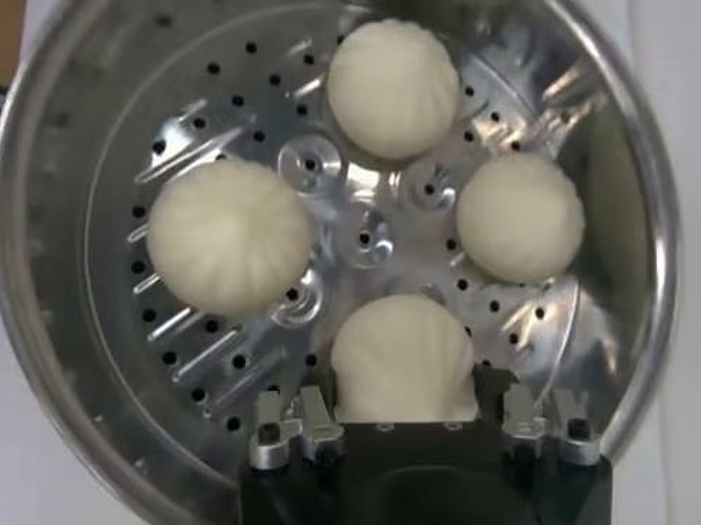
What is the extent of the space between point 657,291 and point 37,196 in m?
0.275

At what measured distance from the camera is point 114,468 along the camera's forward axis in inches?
6.44

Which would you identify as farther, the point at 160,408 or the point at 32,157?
the point at 160,408

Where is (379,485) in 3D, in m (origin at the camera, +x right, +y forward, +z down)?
(0.008, 0.133, 0.063)

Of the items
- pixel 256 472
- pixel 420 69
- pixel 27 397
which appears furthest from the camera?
pixel 27 397

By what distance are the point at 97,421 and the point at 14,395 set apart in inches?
9.72

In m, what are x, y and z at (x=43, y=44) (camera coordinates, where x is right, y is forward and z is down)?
(-0.111, 0.181, -0.079)

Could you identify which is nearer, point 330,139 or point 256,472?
point 256,472

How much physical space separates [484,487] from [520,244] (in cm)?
13.9

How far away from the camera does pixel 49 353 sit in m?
0.168

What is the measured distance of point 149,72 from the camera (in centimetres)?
25.6

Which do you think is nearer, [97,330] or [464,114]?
[97,330]

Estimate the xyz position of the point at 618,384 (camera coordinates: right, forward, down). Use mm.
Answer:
(130, 217, 59)

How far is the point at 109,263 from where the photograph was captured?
0.237 meters

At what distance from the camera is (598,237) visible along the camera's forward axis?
0.255 metres

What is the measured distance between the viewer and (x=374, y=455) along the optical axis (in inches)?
5.84

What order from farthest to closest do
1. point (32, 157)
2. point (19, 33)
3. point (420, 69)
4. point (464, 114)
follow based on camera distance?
point (19, 33) > point (464, 114) > point (420, 69) > point (32, 157)

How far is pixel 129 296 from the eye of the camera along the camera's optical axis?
238mm

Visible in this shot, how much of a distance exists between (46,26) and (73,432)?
5.72 inches

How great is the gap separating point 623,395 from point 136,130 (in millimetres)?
273

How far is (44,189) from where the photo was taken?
0.201 meters

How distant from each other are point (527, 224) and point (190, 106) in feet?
0.622

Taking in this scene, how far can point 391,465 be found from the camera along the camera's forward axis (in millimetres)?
143
